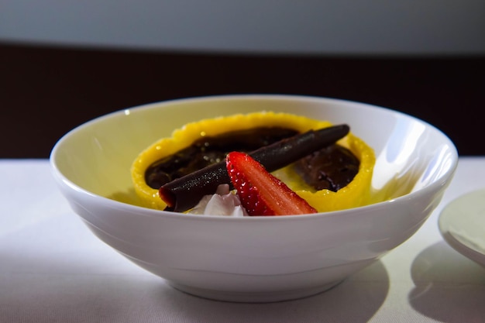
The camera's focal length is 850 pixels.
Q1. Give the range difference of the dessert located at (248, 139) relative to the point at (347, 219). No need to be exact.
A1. ~106mm

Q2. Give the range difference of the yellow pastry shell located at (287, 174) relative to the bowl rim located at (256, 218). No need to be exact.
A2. ~92mm

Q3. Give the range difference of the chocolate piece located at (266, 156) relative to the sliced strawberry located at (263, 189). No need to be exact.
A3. ~44mm

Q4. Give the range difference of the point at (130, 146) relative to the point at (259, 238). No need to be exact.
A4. ~130mm

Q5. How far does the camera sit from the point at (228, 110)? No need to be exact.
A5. ~406mm

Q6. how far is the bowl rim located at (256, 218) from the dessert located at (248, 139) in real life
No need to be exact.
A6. ~115mm

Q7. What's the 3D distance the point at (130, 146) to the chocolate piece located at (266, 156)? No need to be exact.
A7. ~81mm

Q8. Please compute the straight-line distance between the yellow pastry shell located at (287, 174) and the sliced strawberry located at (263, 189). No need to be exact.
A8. ~61mm

